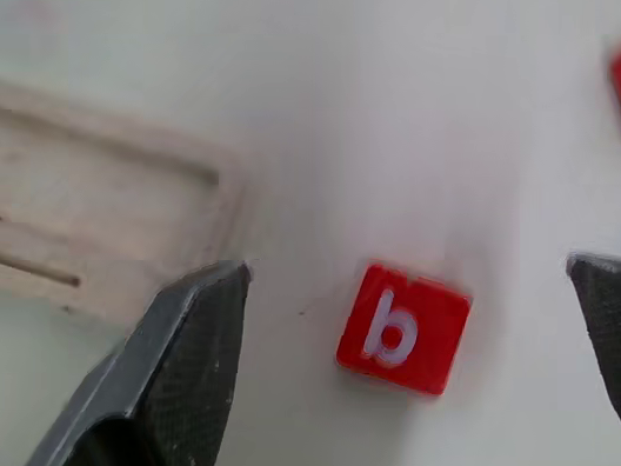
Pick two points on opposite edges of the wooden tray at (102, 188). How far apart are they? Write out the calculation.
Physical span ≈ 5.9 cm
Opposite edges: (67, 308), (123, 118)
Span in the image = √((123 - 67)² + (308 - 118)²) = 198 px
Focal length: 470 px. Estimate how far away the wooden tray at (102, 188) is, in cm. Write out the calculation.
Distance = focal length · physical span / span in the image = 470 · 5.9 / 198 = 14.0 cm
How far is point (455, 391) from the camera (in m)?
0.127
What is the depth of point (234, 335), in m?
0.089
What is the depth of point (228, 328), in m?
0.085
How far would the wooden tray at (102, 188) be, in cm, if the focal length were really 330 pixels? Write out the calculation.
Distance = focal length · physical span / span in the image = 330 · 5.9 / 198 = 9.8 cm
